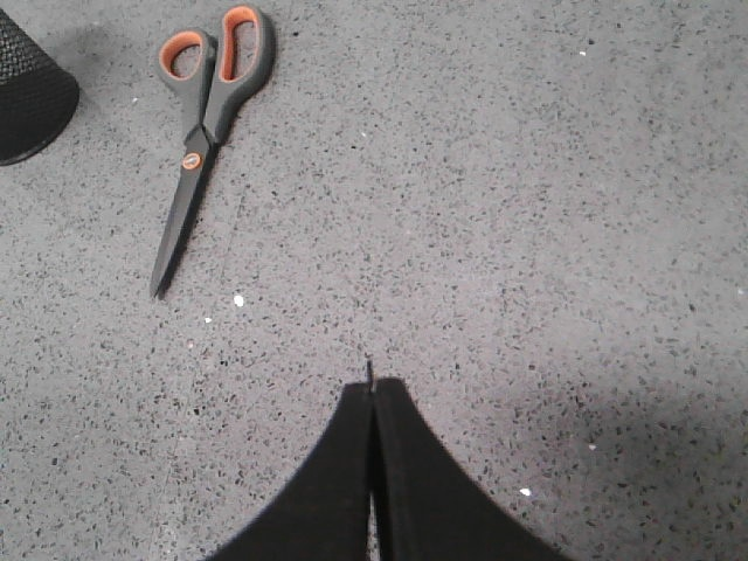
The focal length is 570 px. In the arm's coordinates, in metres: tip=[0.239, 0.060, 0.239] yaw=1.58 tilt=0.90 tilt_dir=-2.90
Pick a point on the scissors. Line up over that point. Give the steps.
Scissors: at (212, 92)
Where the gripper would land: (474, 496)
Offset right in the image ≈ -0.126 m
Offset up in the image ≈ 0.229 m
Image right, in the arm's axes = (cos(yaw), sin(yaw)) = (cos(1.58), sin(1.58)) = (-0.009, 1.000)
Image up, in the arm's axes = (-sin(yaw), cos(yaw)) = (-1.000, -0.009)
Move = offset right · image right + offset up · image up = -0.126 · (-0.009, 1.000) + 0.229 · (-1.000, -0.009) = (-0.228, -0.128) m
New position = tip + move = (0.239, 0.060) + (-0.228, -0.128) = (0.011, -0.068) m
Distance to move = √((-0.228)² + (-0.128)²) = 0.261 m
Lined up already (within 0.02 m)? 0.261 ≥ 0.02, so no
